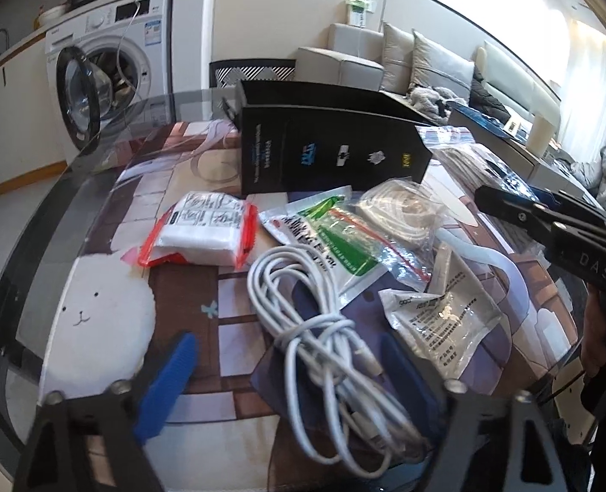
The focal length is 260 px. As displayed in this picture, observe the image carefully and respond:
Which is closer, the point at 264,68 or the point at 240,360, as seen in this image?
the point at 240,360

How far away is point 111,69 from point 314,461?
131.8cm

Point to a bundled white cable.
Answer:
(326, 349)

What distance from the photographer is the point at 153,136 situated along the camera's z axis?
28.6cm

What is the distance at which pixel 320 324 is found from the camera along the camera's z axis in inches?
4.36

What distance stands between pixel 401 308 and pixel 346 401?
2.48 inches

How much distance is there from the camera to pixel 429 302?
0.139m

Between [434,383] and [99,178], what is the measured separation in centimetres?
32.0

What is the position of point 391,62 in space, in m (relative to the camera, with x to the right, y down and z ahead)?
(0.527, -1.070, 1.188)

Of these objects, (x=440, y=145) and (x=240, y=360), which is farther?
(x=440, y=145)

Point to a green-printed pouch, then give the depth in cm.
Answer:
(326, 242), 16.4 cm

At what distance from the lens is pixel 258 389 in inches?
4.12

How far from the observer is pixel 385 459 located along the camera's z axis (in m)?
0.078

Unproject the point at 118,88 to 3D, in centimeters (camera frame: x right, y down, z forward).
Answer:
(-77.3, -69.7, 76.6)

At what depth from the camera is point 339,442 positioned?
76 millimetres

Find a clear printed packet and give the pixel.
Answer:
[441, 319]

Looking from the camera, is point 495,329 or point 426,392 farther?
point 495,329

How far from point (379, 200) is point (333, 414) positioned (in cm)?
13.7

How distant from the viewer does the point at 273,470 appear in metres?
0.079

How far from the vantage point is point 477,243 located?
20.7 cm
